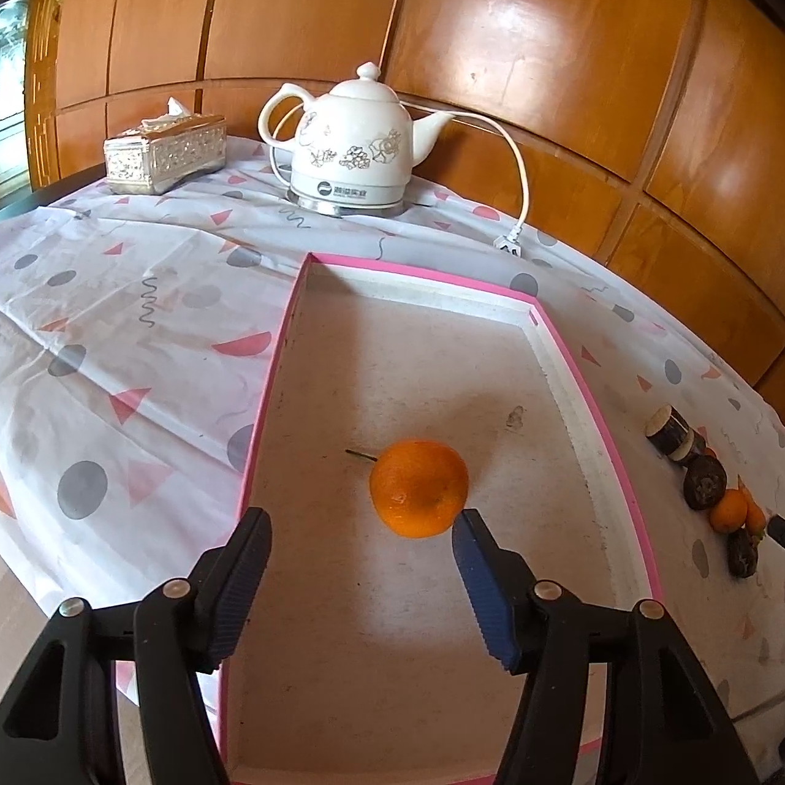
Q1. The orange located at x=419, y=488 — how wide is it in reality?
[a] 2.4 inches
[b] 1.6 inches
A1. b

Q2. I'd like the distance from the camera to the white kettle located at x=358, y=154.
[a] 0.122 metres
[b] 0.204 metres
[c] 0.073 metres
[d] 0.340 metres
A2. d

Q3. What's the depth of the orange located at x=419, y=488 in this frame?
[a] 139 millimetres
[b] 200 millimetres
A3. a

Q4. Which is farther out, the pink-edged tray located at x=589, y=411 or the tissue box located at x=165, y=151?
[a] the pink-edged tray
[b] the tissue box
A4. b

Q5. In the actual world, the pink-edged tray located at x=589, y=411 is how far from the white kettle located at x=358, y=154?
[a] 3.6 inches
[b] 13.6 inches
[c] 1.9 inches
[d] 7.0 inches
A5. b

